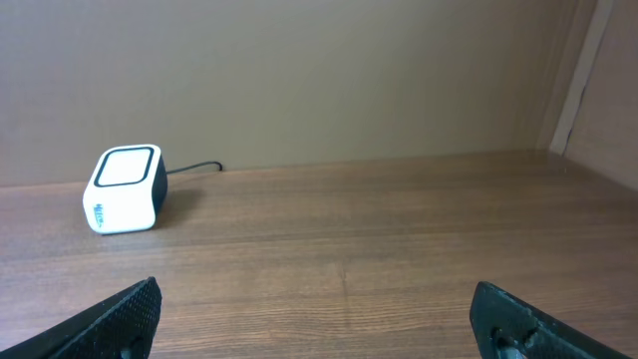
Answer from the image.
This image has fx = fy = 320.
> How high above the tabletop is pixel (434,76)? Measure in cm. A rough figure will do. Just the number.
16
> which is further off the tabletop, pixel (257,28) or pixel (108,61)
pixel (257,28)
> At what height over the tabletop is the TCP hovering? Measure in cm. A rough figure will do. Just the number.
18
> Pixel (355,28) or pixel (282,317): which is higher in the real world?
pixel (355,28)
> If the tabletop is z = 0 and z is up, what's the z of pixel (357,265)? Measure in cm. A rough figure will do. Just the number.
0
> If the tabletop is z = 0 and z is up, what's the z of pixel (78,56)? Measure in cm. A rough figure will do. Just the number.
22
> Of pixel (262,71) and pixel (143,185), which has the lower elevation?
pixel (143,185)
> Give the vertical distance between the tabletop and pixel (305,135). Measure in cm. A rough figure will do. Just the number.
6
